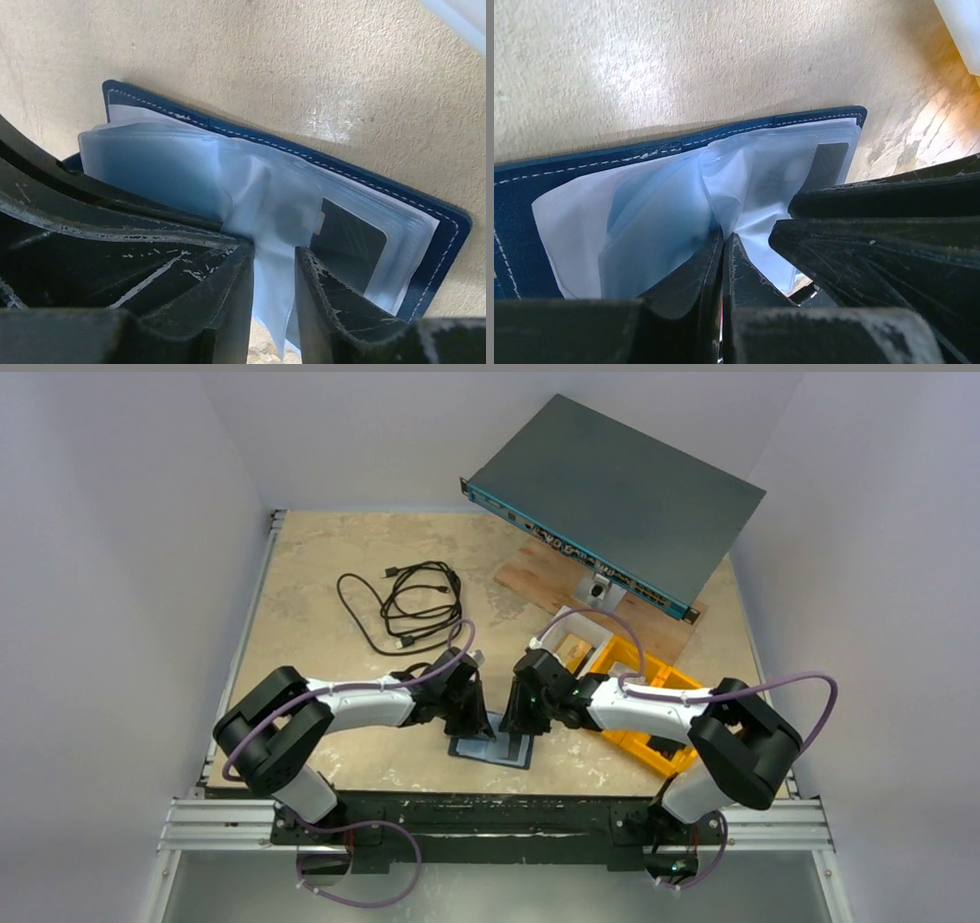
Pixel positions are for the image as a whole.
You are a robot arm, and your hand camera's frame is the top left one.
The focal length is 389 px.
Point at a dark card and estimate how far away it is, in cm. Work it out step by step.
Position in the image: (351, 241)
Opposite edges: (319, 231), (375, 264)
Size in pixels = √((375 − 319)² + (264 − 231)²) = 65 px
Real size ≈ 2.4 cm
Distance from the camera = focal length × real size / size in pixels = 389 × 2.4 / 65 = 14.4 cm
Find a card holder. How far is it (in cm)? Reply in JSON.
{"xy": [437, 255], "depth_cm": 13.4}
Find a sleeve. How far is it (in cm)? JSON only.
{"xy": [276, 212], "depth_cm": 15.6}
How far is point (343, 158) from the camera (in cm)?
13.8
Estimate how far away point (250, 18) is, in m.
0.13
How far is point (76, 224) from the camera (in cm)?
11.4
